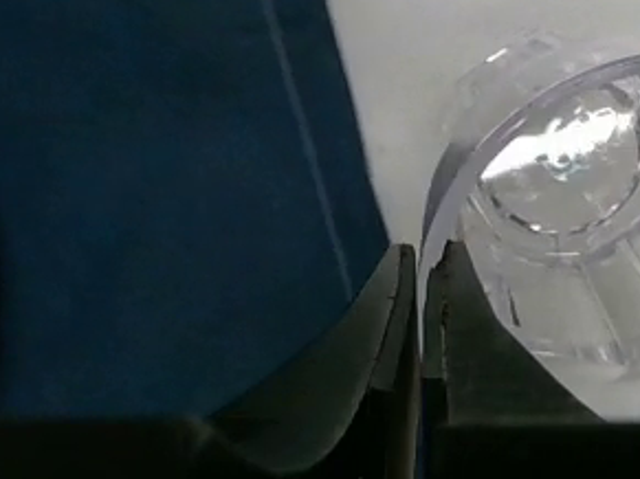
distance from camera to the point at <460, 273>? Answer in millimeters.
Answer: The depth is 124 millimeters.
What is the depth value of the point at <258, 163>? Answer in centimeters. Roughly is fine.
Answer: About 30 centimeters from the camera.
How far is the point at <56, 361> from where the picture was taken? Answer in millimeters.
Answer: It's 335 millimeters away.
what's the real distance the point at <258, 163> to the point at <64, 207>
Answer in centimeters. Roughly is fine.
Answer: About 7 centimeters apart.
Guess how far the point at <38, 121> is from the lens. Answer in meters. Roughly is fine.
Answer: Looks like 0.31 meters.
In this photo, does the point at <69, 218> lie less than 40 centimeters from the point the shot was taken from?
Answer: yes
